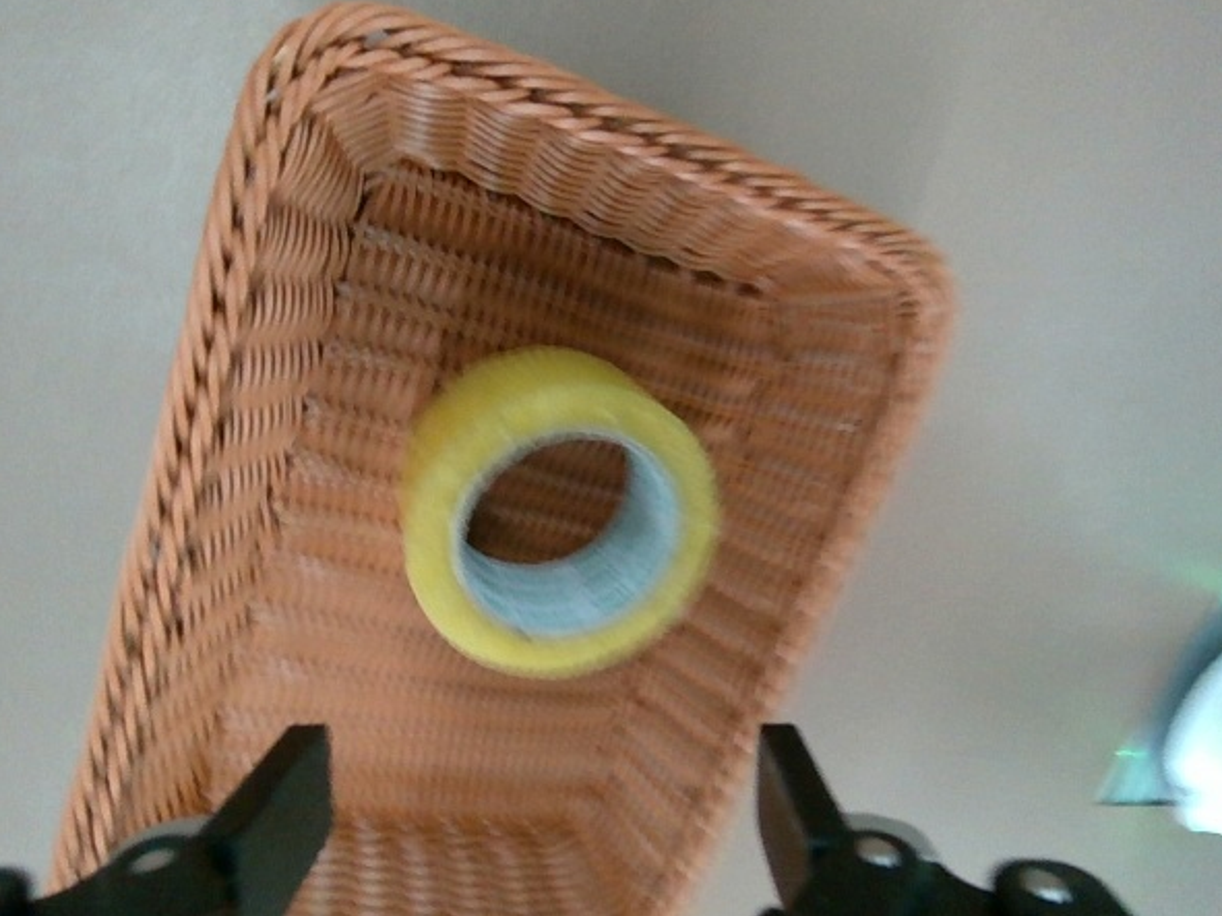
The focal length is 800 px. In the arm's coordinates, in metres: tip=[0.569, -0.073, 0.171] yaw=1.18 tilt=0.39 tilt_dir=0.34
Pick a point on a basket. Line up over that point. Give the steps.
Basket: at (611, 137)
Spot straight below the gripper: (455, 457)
Gap right in the image ≈ 0.048 m
Gap up in the image ≈ 0.116 m
Image right, in the arm's axes = (cos(yaw), sin(yaw)) = (cos(1.18), sin(1.18)) = (0.381, 0.925)
Image up, in the arm's axes = (-sin(yaw), cos(yaw)) = (-0.925, 0.381)
Move = gap right × image right + gap up × image up = 0.048 × (0.381, 0.925) + 0.116 × (-0.925, 0.381) = (-0.089, 0.089) m
New position = tip + move = (0.569, -0.073) + (-0.089, 0.089) = (0.480, 0.016) m
Length of the move = √((-0.089)² + 0.089²) = 0.126 m
Lined up before moving (within 0.02 m)? 0.126 ≥ 0.02, so no
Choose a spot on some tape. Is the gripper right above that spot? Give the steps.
Tape: at (548, 654)
Spot straight below the gripper: (455, 457)
Gap right in the image ≈ 0.023 m
Gap up in the image ≈ -0.058 m
Image right, in the arm's axes = (cos(yaw), sin(yaw)) = (cos(1.18), sin(1.18)) = (0.381, 0.925)
Image up, in the arm's axes = (-sin(yaw), cos(yaw)) = (-0.925, 0.381)
Move = gap right × image right + gap up × image up = 0.023 × (0.381, 0.925) + (-0.058) × (-0.925, 0.381) = (0.062, -0.001) m
New position = tip + move = (0.569, -0.073) + (0.062, -0.001) = (0.631, -0.074) m
Length of the move = √(0.062² + (-0.001)²) = 0.062 m
Lined up (within 0.02 m)? 0.062 ≥ 0.02, so no
